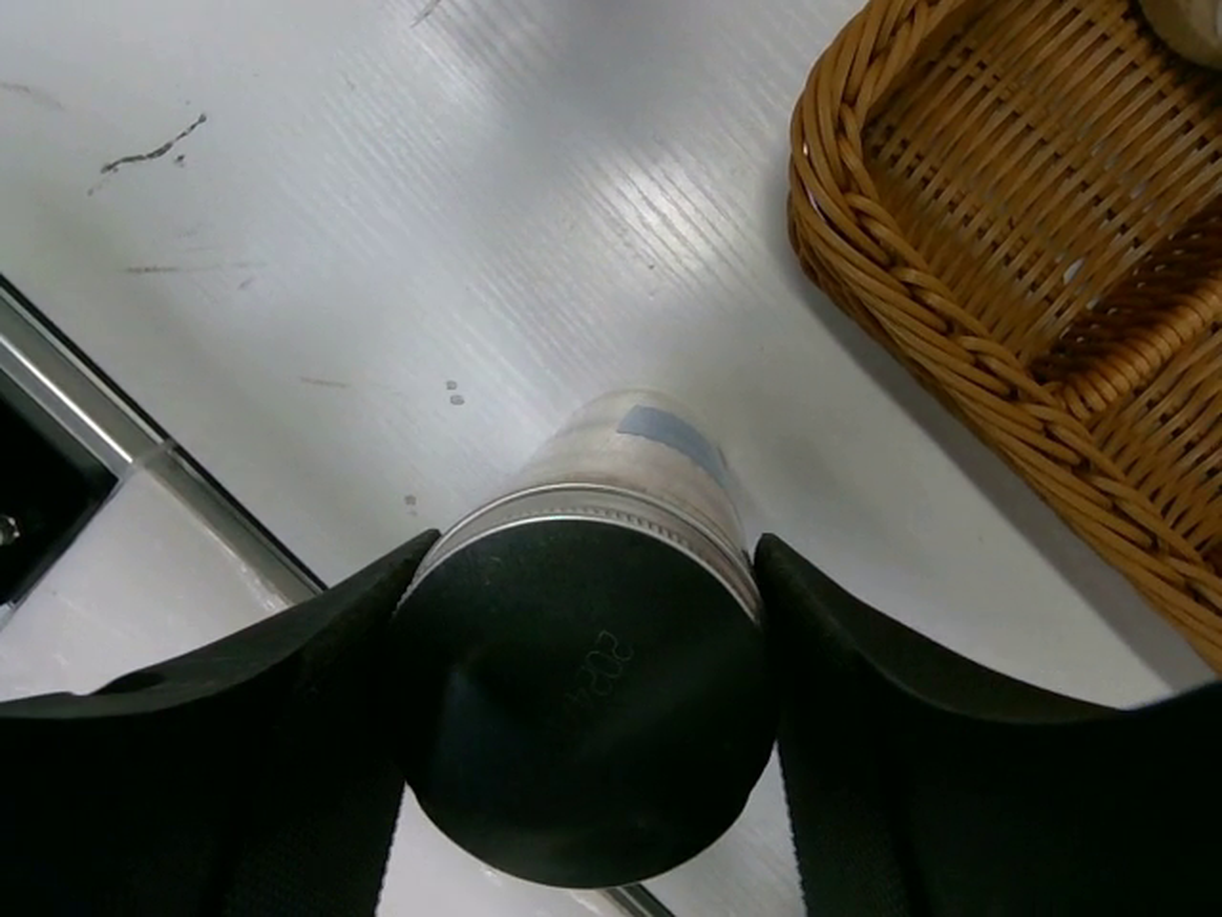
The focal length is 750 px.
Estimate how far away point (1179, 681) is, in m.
0.25
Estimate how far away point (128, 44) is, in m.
0.23
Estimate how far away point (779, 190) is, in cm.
22.8
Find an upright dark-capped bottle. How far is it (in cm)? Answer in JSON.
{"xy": [585, 715], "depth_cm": 10.0}
